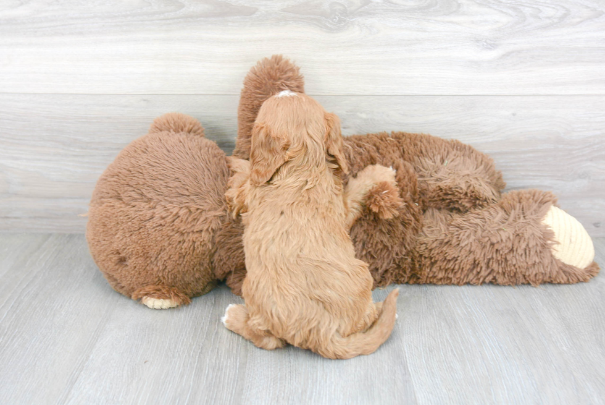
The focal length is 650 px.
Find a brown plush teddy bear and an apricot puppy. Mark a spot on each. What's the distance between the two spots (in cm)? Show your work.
Brown plush teddy bear: at (405, 242), depth ≈ 82.9 cm
Apricot puppy: at (304, 237), depth ≈ 70.3 cm
Gap in the image plane ≈ 13.0 cm
Depth gap = 82.9 - 70.3 = 12.6 cm
Straight-line distance = √(gap in the image plane² + depth gap²) = √(13.0² + 12.6²) = 18.1 cm
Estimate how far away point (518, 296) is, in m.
0.832
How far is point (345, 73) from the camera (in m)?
0.859
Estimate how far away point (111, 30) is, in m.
0.844
